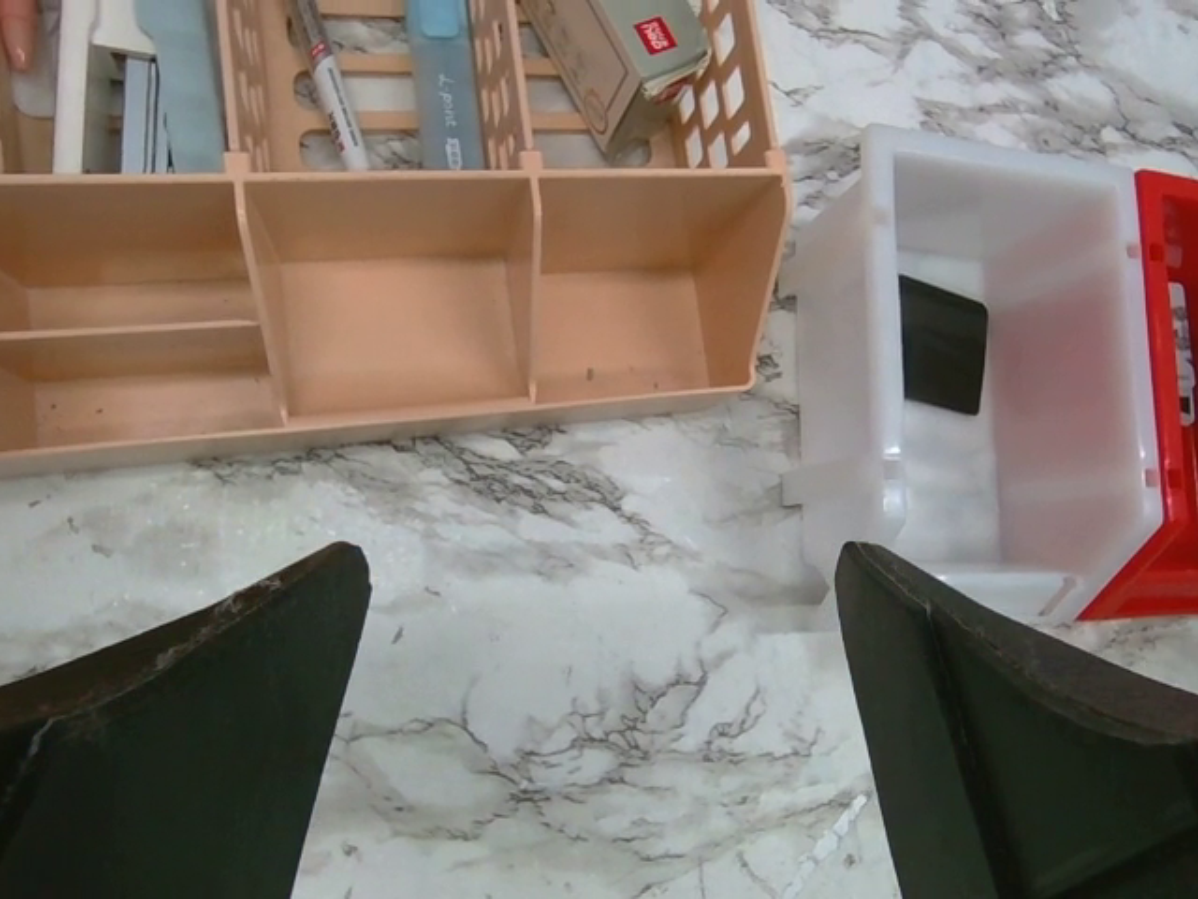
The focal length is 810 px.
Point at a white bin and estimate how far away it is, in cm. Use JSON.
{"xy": [1008, 495], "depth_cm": 36.7}
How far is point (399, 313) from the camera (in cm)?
28.4
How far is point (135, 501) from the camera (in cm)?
27.6
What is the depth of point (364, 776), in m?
0.29
